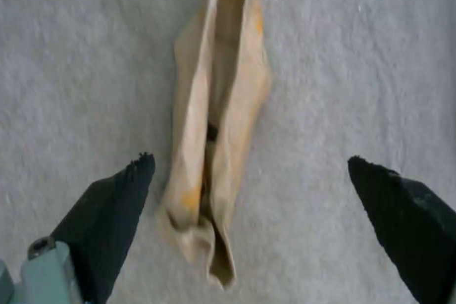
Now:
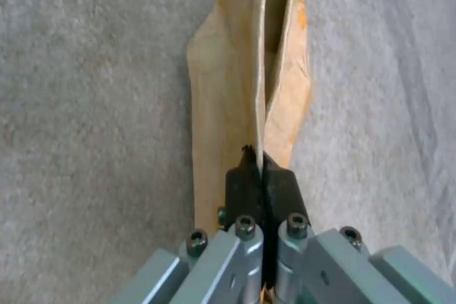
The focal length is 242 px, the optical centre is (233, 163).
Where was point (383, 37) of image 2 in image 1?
[363, 81]
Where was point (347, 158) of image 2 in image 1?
[319, 171]
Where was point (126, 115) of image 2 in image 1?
[158, 108]
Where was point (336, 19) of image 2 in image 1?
[322, 61]
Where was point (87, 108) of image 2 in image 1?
[135, 99]
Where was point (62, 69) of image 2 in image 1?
[123, 73]
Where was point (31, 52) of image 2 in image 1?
[107, 60]
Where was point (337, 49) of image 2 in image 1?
[320, 85]
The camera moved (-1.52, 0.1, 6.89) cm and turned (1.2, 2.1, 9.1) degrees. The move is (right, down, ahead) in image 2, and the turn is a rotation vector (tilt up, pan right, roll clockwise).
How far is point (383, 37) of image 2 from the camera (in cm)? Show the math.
Same point in image 1: (363, 81)
Lens distortion: small, but non-square pixels can throw off triangulation
Depth by eye ≈ 25.6 cm
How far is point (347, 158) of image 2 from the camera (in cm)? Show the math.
Same point in image 1: (319, 171)
Lens distortion: small
Without the rotation = (319, 171) rotated by (-1.2, -2.1, -9.1) degrees = (310, 163)
Shift in x = 310 - 347 = -37 px
Pixels from centre = 310 - 233 = 77 px
Depth = (focal length * move right - pixels from centre * move ahead) / shift = (242 * (-1.52) - 77 * 6.89) / (-37) = (-367.84 - 530.53) / (-37) = -898.37 / (-37) = 24.3 cm
